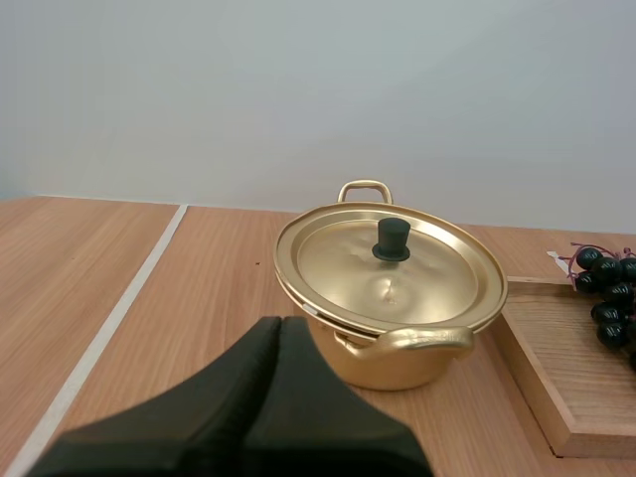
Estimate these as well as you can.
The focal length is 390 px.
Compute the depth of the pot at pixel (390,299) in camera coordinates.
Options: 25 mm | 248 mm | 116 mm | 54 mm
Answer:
248 mm
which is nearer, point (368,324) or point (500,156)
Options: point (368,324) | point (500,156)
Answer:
point (368,324)
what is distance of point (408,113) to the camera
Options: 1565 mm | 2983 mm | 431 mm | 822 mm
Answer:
431 mm
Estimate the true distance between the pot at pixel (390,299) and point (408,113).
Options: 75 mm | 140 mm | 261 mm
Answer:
261 mm
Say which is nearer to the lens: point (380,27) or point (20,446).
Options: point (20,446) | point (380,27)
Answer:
point (20,446)
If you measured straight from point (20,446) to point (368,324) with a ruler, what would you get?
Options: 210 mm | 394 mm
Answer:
210 mm
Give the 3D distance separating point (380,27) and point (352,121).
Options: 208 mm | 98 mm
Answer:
98 mm
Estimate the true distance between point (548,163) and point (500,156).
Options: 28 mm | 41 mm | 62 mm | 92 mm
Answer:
62 mm
